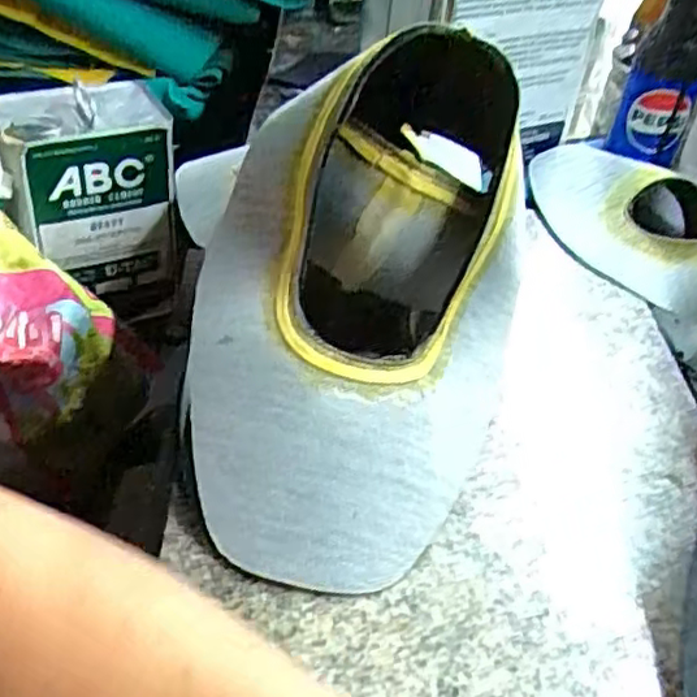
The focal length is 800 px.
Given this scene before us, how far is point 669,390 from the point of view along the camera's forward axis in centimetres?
44.3

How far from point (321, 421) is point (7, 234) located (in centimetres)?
42.2

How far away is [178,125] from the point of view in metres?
1.006

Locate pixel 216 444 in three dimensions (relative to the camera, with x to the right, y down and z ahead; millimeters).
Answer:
(-57, 41, 341)

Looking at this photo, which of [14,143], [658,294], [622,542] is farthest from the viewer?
[14,143]

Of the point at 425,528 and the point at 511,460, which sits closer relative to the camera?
the point at 425,528

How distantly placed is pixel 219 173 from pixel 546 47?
252 millimetres

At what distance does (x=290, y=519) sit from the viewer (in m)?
0.327

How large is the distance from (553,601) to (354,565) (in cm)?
8.5

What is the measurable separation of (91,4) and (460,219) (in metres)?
0.879

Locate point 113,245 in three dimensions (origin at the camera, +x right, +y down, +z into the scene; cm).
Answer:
(-23.6, -10.4, 79.8)

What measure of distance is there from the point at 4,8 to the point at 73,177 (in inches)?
16.33

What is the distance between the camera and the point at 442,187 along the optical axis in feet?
1.190

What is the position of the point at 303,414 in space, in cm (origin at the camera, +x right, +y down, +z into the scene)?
(-1.9, 2.8, 33.9)

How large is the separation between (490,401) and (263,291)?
0.421 feet

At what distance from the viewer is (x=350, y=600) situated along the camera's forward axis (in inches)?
12.61

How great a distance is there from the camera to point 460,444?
37.4 centimetres

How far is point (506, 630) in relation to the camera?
1.046ft

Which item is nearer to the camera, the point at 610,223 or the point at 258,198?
the point at 258,198

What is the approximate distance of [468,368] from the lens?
385 mm

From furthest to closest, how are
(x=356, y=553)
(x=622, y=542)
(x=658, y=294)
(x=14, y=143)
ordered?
(x=14, y=143) → (x=658, y=294) → (x=622, y=542) → (x=356, y=553)

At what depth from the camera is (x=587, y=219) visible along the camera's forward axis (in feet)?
1.852

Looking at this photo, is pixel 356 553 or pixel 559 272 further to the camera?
pixel 559 272
